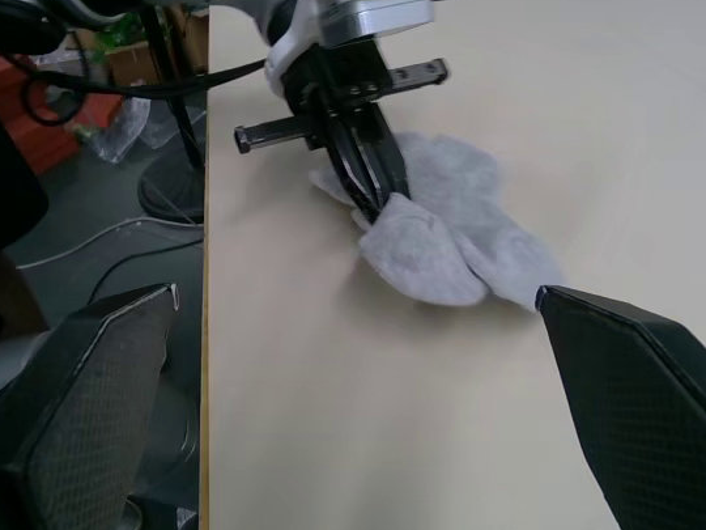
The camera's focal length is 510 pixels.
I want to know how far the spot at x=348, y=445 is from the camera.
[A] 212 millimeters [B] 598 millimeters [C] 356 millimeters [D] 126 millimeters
[A]
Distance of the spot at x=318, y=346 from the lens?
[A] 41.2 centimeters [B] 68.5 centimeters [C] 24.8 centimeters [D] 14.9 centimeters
[C]
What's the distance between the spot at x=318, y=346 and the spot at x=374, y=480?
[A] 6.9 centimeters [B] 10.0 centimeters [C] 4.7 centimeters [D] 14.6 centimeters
[A]
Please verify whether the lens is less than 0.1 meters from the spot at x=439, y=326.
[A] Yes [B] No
[B]
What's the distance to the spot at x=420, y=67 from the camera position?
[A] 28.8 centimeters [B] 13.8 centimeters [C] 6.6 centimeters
[A]
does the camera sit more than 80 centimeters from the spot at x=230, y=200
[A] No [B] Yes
[A]
